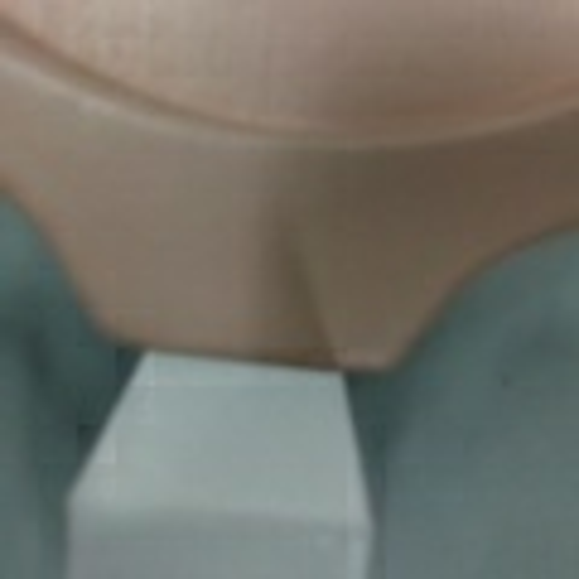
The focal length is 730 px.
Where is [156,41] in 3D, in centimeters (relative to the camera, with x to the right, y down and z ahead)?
(-1.5, -2.6, 7.0)

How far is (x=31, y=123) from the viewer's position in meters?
0.063

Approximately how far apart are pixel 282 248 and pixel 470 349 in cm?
3.3

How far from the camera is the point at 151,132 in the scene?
6.4 centimetres

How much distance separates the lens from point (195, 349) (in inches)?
2.70

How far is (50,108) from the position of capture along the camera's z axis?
6.3cm

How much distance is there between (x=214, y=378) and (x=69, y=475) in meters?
0.036

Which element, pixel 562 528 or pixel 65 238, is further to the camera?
pixel 562 528

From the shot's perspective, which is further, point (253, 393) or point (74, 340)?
point (74, 340)

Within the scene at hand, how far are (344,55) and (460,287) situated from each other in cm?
2.5

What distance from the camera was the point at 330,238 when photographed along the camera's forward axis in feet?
0.217

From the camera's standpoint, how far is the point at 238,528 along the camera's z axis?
4.6cm

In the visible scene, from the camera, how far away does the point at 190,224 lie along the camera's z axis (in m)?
0.066

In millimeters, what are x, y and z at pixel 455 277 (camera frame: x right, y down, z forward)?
(13, -3, 68)

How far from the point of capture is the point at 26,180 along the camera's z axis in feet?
0.211

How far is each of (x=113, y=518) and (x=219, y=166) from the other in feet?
0.105

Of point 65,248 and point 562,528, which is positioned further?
point 562,528

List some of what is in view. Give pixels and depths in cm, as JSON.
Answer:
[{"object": "white handle", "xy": [224, 475], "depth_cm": 5.0}, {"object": "pan", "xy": [291, 180], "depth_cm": 6.5}]
